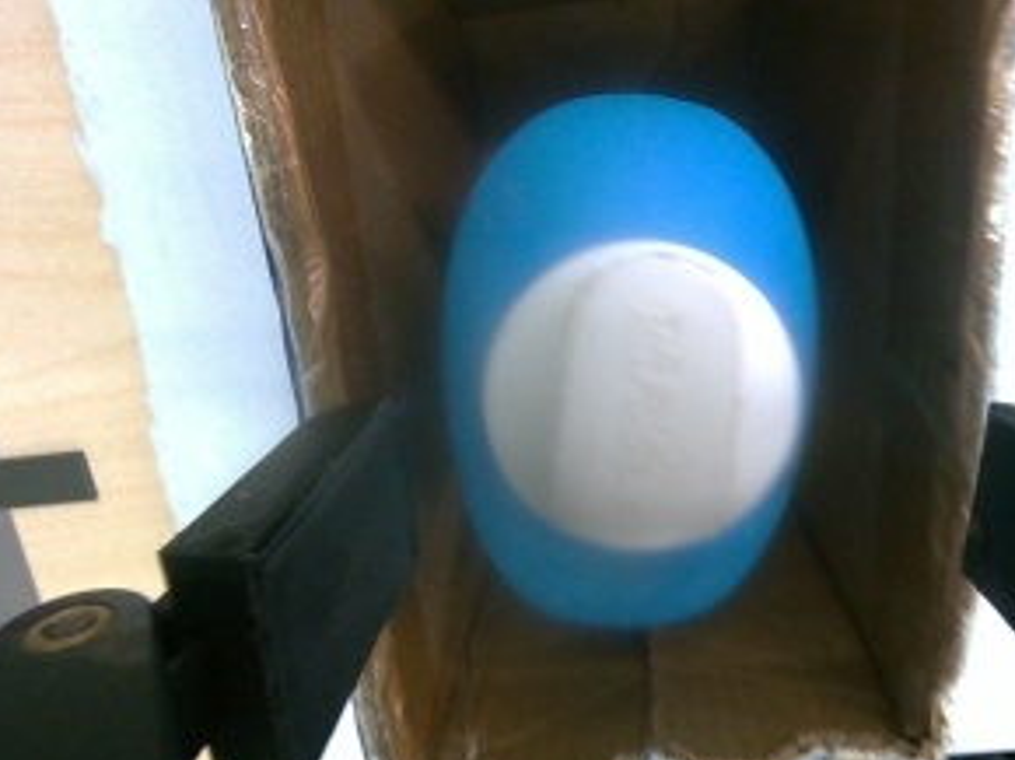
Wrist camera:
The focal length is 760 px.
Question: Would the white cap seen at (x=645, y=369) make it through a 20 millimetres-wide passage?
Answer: No.

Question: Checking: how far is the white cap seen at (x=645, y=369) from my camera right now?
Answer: 105 millimetres.

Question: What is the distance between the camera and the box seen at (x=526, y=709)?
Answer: 140 millimetres.

